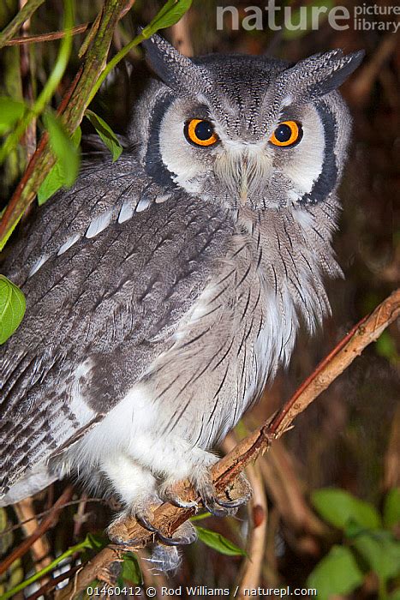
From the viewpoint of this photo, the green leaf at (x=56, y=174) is 14.8 inches away.
